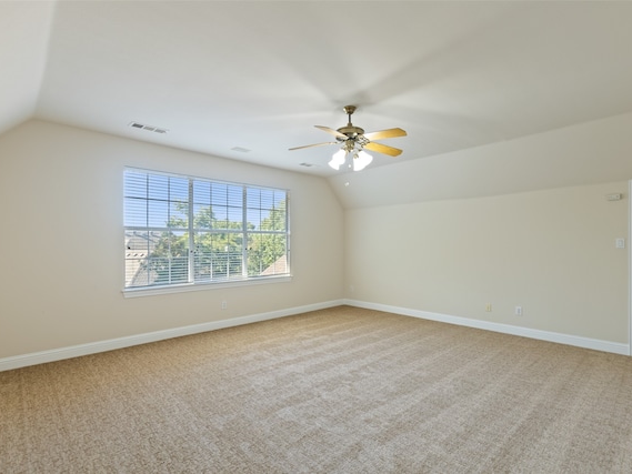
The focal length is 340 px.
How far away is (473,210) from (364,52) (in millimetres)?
3848

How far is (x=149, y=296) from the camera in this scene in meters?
4.65

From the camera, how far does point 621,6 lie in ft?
6.16

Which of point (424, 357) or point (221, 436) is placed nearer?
point (221, 436)

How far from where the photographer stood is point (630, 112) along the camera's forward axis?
11.0 feet

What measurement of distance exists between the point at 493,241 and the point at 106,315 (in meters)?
5.57

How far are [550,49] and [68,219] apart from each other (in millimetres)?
5029

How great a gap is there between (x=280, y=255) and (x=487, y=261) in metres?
3.52

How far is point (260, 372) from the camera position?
358 cm

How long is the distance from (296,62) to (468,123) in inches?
87.0

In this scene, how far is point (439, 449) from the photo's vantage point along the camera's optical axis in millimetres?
2235

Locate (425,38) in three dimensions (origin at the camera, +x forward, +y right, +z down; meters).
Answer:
(2.23, 0.74, -1.33)

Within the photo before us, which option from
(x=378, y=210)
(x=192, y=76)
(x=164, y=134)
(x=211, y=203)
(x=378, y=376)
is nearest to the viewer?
(x=192, y=76)

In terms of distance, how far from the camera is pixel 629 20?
1996 millimetres

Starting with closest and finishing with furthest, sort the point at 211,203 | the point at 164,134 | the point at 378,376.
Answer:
the point at 378,376, the point at 164,134, the point at 211,203

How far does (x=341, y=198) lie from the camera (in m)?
7.12

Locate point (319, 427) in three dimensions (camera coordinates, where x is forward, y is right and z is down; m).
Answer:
(2.51, 0.03, 1.43)

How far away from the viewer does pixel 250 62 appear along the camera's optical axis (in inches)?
102

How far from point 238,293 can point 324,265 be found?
2.04 metres

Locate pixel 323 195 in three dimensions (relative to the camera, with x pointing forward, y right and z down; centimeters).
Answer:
(692, 17, -85)

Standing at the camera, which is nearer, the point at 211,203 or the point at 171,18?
the point at 171,18

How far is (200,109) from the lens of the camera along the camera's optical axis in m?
3.50
